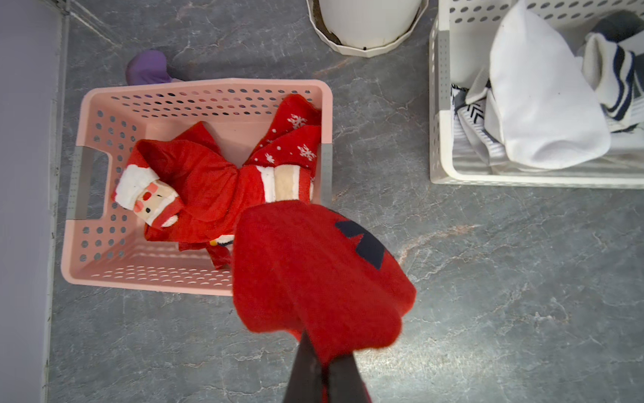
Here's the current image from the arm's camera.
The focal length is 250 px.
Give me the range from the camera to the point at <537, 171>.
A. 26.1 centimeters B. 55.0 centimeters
A

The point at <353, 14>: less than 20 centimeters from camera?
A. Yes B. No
B

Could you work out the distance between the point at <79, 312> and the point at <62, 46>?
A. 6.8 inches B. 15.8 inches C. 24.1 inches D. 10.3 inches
B

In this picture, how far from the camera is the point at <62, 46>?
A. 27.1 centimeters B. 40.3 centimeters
B

